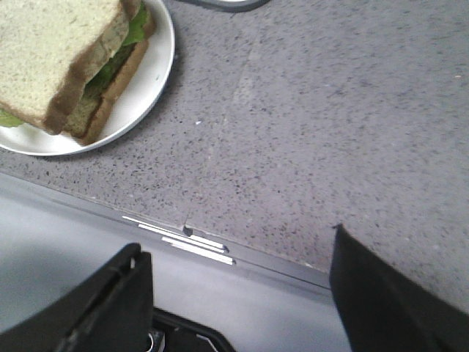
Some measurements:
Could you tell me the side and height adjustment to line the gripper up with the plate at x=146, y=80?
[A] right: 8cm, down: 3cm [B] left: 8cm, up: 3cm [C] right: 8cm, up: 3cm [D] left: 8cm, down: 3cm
B
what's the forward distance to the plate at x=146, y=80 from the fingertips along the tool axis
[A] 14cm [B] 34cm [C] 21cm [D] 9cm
C
